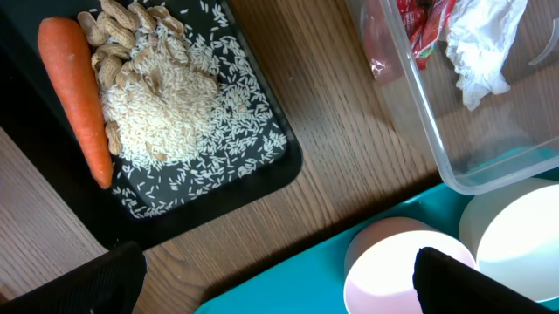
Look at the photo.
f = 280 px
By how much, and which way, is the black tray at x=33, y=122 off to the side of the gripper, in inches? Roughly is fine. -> Roughly 8 inches to the left.
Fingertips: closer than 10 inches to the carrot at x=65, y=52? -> yes
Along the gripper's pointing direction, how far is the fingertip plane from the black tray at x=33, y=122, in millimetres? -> Approximately 142 millimetres.
